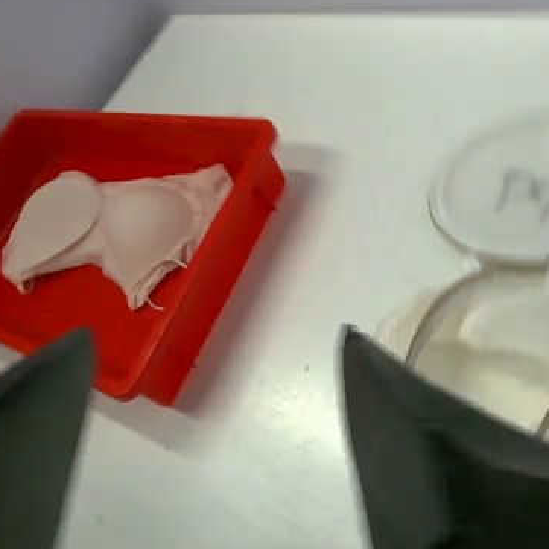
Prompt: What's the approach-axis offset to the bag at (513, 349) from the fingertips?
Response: Approx. 13.2 centimeters

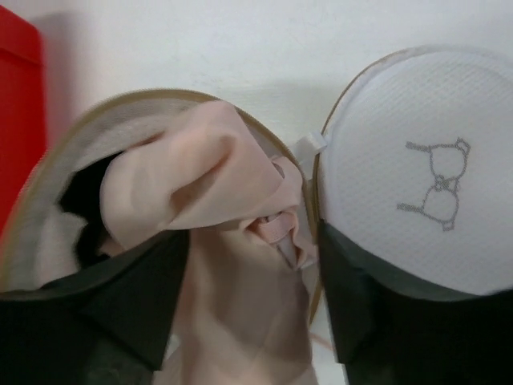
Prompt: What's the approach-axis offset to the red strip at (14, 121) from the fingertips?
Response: Approx. 12.4 centimeters

